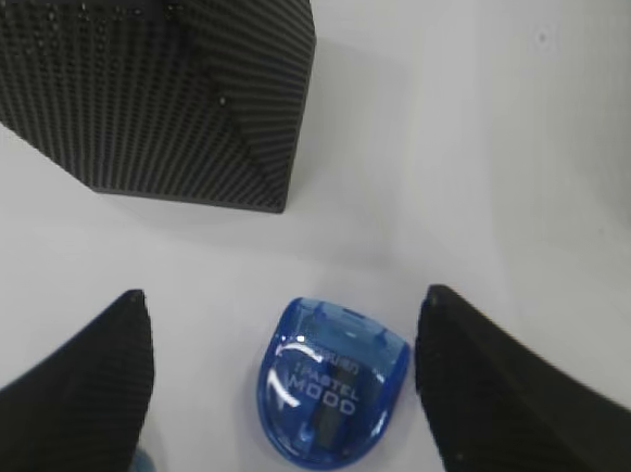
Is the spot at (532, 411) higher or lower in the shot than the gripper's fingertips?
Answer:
lower
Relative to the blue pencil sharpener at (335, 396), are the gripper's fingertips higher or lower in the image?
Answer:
higher
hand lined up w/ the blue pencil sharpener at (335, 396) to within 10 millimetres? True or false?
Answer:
false
